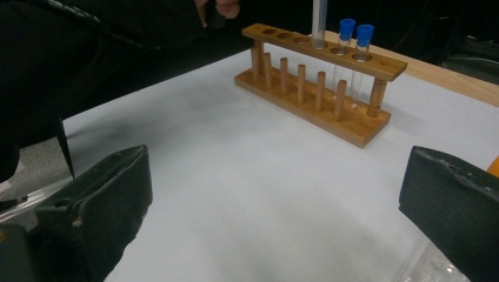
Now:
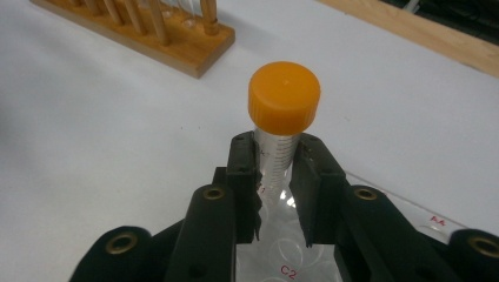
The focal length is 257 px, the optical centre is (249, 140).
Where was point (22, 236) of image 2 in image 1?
[249, 237]
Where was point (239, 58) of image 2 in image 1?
[394, 135]
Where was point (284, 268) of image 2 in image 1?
out of view
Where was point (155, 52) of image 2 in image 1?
[329, 125]
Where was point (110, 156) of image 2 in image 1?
[301, 195]
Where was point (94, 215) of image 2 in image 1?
[295, 235]
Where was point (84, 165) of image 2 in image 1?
[283, 197]
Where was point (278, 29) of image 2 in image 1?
[426, 116]
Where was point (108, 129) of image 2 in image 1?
[297, 176]
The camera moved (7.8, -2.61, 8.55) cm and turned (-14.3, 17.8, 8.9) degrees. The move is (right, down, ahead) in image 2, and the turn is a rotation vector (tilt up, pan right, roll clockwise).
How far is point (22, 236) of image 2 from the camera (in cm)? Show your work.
In image 1: (249, 237)
Lens distortion: small
Without the rotation = (249, 237) rotated by (14.3, -17.8, -8.9) degrees = (179, 176)
Parallax in x = 179 - 22 = 157 px
Pixels from centre = 179 - 249 = -70 px
Depth = (focal length * move right - pixels from centre * move ahead) / parallax = (257 * 7.8 - (-70) * 8.55) / 157 = (2004.6 - (-598.5)) / 157 = 2603.1 / 157 = 16.6 cm
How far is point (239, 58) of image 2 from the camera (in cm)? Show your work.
In image 1: (394, 135)
Lens distortion: small
Without the rotation = (394, 135) rotated by (14.3, -17.8, -8.9) degrees = (299, 58)
Parallax in x = 299 - 239 = 60 px
Pixels from centre = 299 - 249 = 50 px
Depth = (focal length * move right - pixels from centre * move ahead) / parallax = (257 * 7.8 - 50 * 8.55) / 60 = (2004.6 - 427.5) / 60 = 1577.1 / 60 = 26.3 cm
